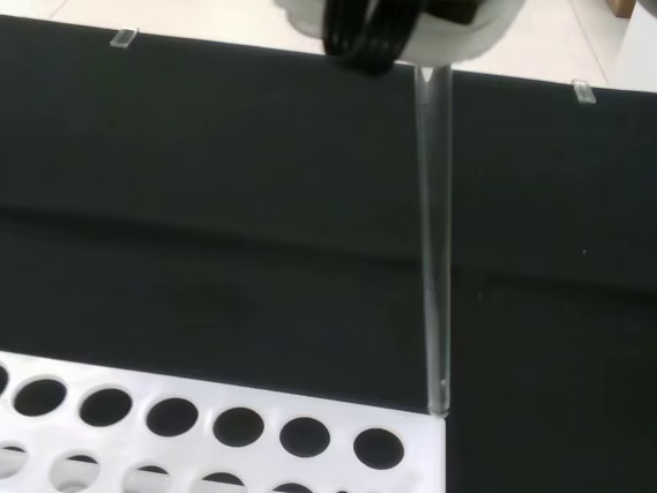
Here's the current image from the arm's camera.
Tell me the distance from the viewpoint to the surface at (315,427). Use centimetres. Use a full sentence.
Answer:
From the look of it, the surface at (315,427) is 30.9cm from the camera.
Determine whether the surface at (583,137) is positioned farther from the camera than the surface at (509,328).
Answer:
yes
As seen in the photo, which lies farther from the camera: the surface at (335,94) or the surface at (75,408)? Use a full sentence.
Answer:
Of the surface at (335,94) and the surface at (75,408), the one farther from the camera is the surface at (335,94).
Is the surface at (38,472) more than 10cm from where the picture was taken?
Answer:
yes
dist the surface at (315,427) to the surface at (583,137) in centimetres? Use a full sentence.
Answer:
Between the surface at (315,427) and the surface at (583,137), the distance is 49.2cm.
